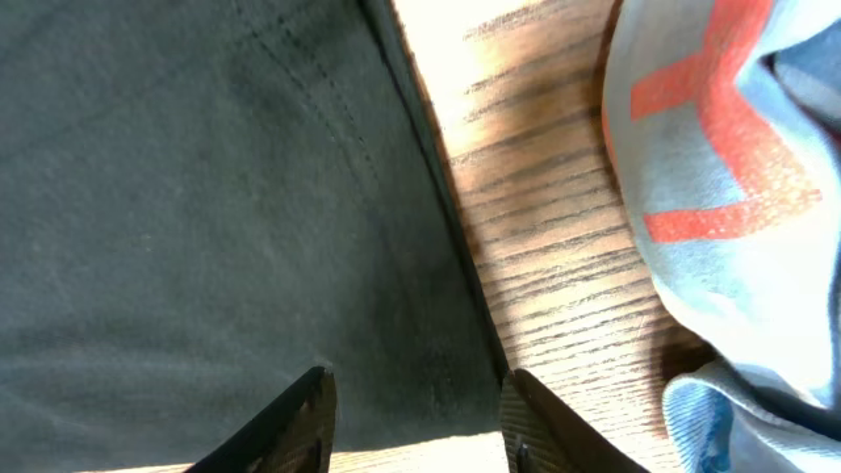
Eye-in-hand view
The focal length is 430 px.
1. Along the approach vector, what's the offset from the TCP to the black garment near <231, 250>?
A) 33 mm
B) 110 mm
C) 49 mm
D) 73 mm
C) 49 mm
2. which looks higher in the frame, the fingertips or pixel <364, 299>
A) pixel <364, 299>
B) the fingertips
A) pixel <364, 299>
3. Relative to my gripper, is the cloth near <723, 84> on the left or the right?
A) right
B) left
A) right
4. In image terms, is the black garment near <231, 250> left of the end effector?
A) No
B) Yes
B) Yes
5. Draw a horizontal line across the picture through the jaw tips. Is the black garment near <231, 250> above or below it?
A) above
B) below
A) above
